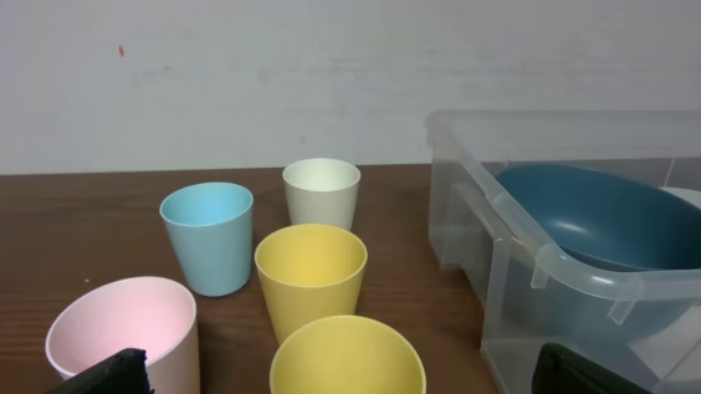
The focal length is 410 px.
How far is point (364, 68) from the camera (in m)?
0.537
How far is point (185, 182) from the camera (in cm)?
55.8
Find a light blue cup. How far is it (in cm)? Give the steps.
Pixel: (204, 210)
Edges: (206, 183), (206, 295)
Size in the image = 295 - 183 = 112 px
True size: about 9.9 cm
Depth = focal length * true size / size in the image = 410 * 9.9 / 112 = 36.2 cm
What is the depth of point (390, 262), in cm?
40.9
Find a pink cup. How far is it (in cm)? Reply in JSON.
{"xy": [136, 312], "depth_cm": 25.9}
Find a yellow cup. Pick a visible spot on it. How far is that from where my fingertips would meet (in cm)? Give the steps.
Where the fingertips would meet: pixel (329, 367), depth: about 9.5 cm
Yellow cup: pixel (310, 256), depth: about 31.8 cm
Forward = object depth - fingertip depth = 31.8 - 9.5 = 22.3 cm
Right of the fingertips: about -1.7 cm
Down from the fingertips: about -0.8 cm
Straight-line distance = sqrt(forward^2 + right^2 + down^2) = sqrt(22.3^2 + (-1.7)^2 + (-0.8)^2) = 22.4 cm
